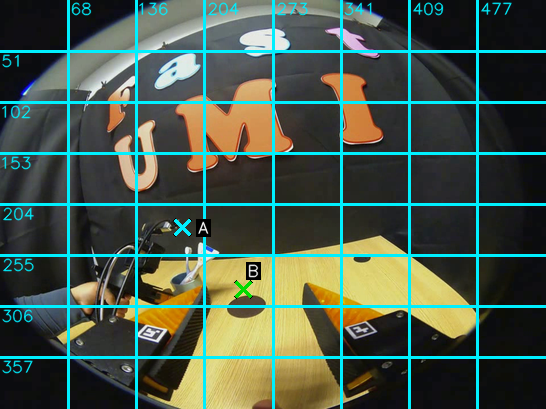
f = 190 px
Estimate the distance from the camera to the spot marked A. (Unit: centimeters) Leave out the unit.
65.1

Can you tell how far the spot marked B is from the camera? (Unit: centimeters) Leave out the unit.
42.6

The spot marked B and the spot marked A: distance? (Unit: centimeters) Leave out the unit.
39.3

